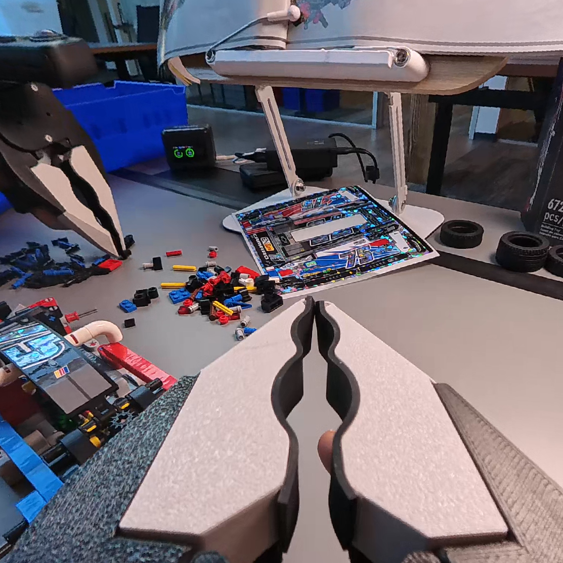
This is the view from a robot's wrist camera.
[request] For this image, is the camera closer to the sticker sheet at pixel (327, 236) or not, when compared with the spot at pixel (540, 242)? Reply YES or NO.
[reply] NO
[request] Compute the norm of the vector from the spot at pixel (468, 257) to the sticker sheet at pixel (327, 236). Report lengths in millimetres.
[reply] The distance is about 144 millimetres.
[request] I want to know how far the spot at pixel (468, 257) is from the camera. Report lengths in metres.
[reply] Around 0.393 metres.
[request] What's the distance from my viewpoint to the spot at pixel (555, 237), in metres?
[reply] Close to 0.391 metres.
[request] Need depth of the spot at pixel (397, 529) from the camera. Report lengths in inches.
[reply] The spot at pixel (397, 529) sits about 2.3 inches away.
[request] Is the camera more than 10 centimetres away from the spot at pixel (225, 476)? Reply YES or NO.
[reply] NO
